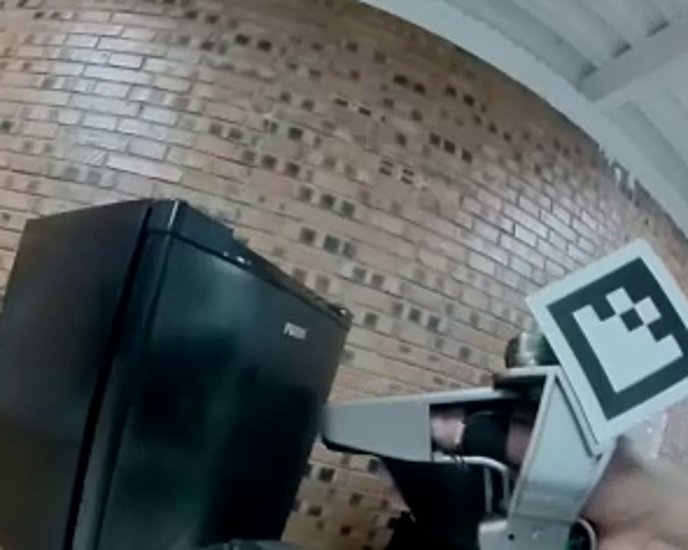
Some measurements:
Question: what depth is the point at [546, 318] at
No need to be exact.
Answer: around 15cm

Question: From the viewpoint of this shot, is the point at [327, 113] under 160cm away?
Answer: yes

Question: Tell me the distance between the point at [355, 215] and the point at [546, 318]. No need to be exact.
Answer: around 101cm

